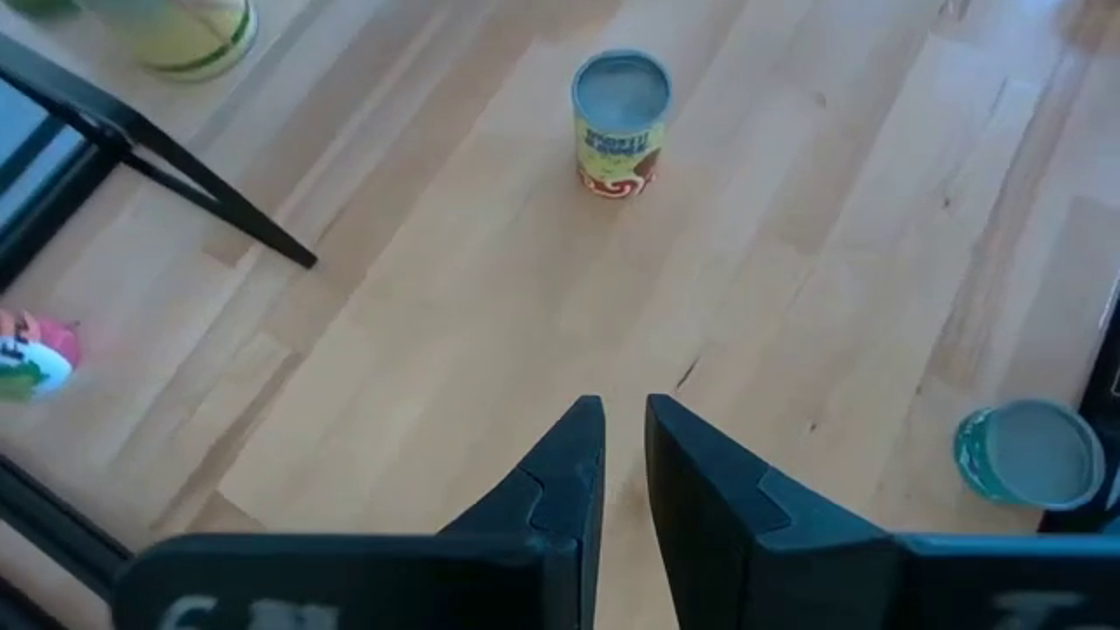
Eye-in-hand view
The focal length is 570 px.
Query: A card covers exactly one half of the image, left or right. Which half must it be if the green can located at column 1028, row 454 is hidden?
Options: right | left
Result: right
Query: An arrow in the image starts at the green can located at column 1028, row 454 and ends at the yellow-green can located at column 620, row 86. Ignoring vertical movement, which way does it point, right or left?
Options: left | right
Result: left
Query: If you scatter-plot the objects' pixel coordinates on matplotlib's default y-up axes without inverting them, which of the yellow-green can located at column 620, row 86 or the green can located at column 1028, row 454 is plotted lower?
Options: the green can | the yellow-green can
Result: the yellow-green can
